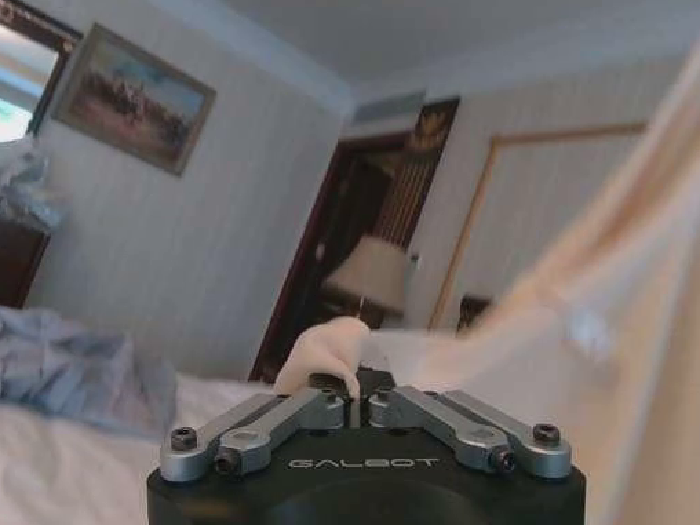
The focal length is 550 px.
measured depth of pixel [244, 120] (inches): 141.3
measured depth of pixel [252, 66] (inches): 140.8
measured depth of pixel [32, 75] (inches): 112.2
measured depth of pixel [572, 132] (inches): 92.2
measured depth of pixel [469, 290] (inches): 97.8
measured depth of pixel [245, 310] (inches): 147.1
